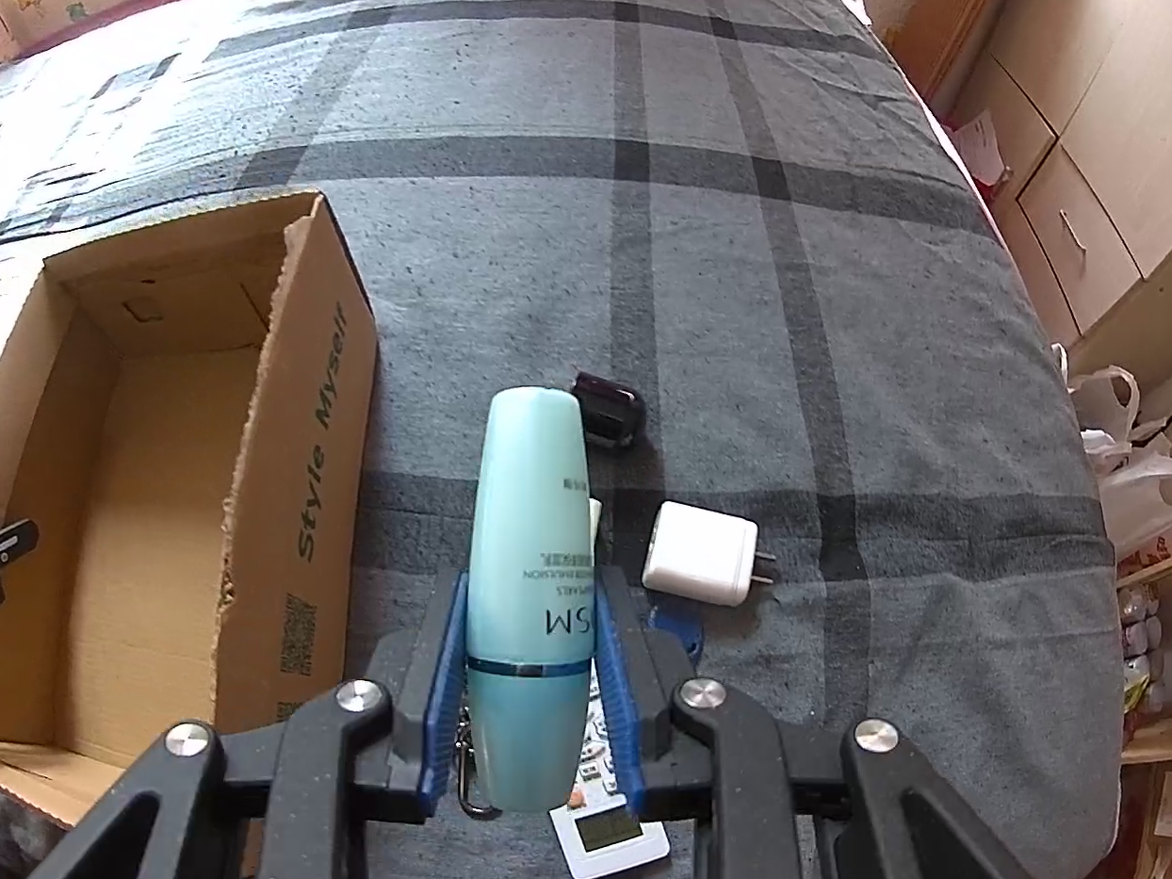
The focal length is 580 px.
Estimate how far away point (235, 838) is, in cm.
6.1
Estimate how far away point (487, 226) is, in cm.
38.9
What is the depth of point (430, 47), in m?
0.510
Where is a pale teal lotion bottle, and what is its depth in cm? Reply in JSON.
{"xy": [532, 565], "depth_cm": 10.5}
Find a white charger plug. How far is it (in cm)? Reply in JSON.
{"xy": [699, 553], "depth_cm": 26.5}
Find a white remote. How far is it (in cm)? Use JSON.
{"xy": [610, 824], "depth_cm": 21.9}
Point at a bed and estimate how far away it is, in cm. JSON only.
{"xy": [730, 207], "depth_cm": 39.4}
